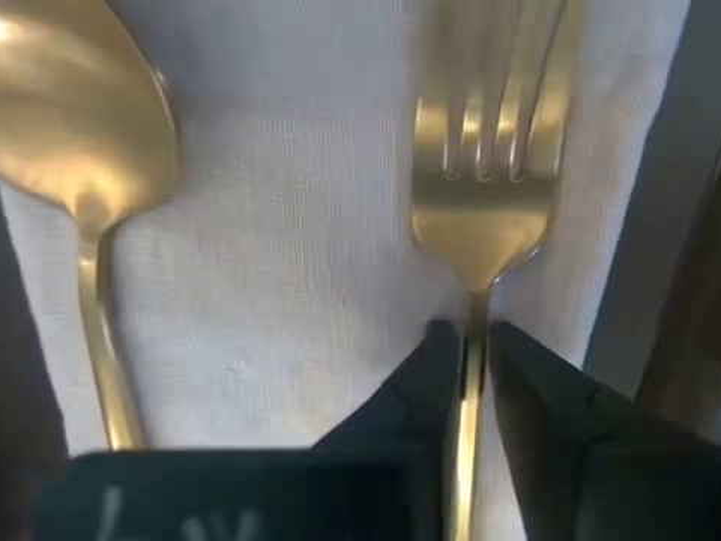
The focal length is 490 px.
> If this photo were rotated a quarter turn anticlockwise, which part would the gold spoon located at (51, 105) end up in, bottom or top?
Bottom
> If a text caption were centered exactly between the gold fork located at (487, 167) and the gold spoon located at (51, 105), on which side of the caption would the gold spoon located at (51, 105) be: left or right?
Left
